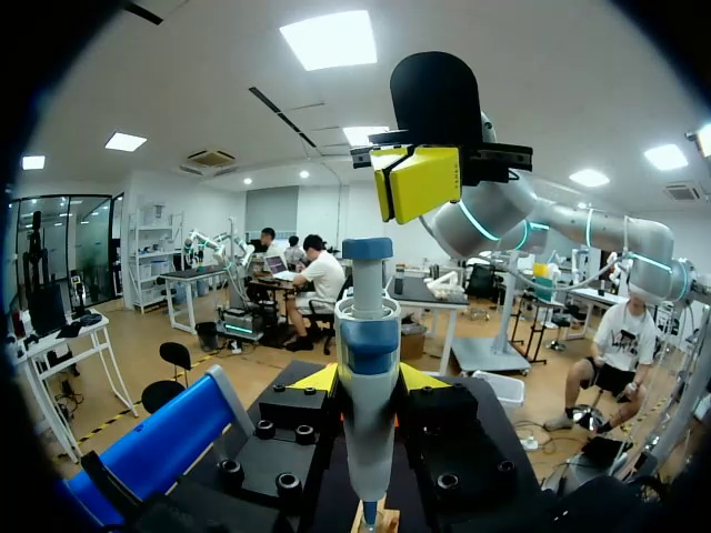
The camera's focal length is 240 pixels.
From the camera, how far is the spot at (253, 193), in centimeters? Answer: 558.2 centimeters
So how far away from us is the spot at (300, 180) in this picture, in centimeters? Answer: 489.9 centimeters
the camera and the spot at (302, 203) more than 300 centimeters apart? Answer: yes
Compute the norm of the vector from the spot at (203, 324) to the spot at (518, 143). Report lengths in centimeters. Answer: 441.8 centimeters
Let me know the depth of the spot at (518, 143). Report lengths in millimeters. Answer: 2237 millimeters
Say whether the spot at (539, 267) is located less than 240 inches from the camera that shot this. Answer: yes
